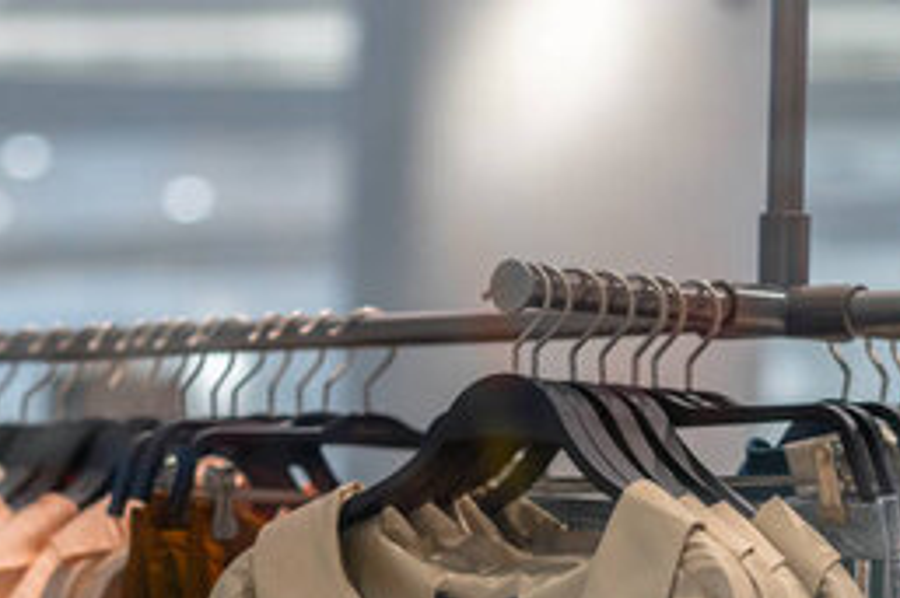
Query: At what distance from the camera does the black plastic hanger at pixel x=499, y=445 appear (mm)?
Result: Somewhere near 2096 mm.
